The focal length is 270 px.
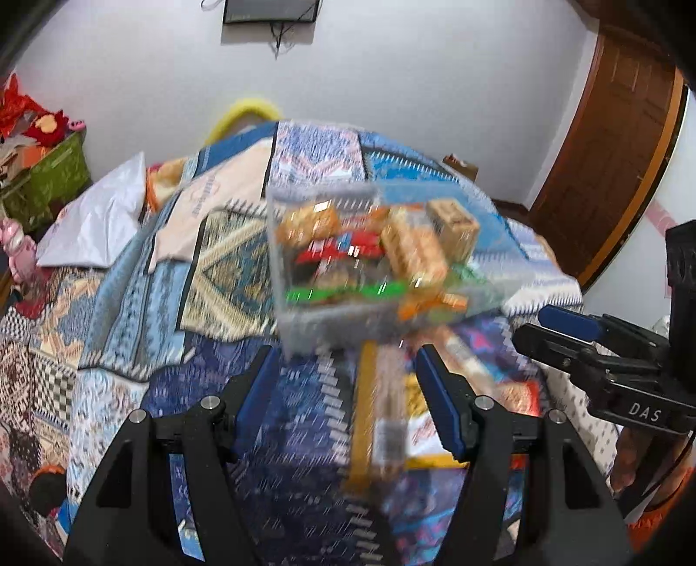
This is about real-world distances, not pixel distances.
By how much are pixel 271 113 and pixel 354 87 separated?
41.3 cm

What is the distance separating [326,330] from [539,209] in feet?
7.450

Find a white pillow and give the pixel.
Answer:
[100, 227]

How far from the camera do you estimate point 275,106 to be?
3.376ft

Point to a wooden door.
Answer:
[609,165]

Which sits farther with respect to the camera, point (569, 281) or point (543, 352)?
point (569, 281)

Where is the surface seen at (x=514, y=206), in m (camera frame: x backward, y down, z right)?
(-1.870, -0.629, 1.390)

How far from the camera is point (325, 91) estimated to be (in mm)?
1030

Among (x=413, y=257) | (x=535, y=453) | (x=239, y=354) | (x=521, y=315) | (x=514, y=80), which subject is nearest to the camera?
(x=535, y=453)

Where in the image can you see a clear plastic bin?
(304, 322)

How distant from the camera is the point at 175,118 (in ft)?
2.955

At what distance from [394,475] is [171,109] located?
1461 mm

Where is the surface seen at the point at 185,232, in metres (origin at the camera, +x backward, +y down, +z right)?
(-0.290, -0.062, -0.207)

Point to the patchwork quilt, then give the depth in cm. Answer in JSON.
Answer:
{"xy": [130, 304], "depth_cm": 24.3}

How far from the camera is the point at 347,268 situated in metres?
0.195

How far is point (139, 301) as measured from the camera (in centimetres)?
24.8

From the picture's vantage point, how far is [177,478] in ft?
0.436

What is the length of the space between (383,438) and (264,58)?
4.388ft

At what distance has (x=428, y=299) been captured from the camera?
7.01 inches

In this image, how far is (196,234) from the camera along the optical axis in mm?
284

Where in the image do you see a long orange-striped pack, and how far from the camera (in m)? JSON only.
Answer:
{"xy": [383, 409], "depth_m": 0.161}

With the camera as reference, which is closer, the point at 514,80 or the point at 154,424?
the point at 154,424
